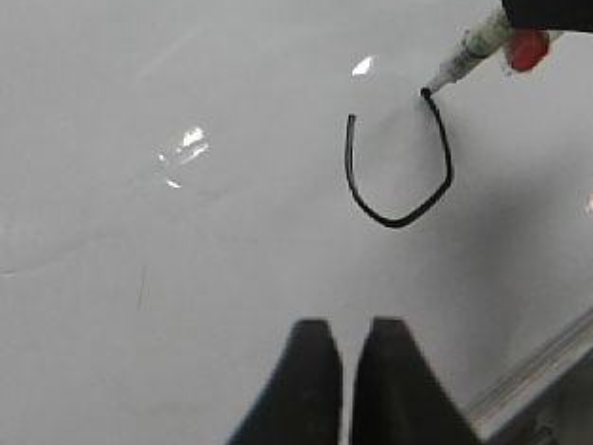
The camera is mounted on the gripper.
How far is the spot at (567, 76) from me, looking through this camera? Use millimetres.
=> Roughly 548 millimetres.
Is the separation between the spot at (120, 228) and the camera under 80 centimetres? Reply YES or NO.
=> YES.
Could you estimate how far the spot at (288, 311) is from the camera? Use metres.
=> Roughly 0.411 metres.
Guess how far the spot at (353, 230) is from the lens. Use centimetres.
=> Roughly 43.8 centimetres.
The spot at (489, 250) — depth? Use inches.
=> Roughly 19.3 inches.
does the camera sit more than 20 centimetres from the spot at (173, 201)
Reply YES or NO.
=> YES.
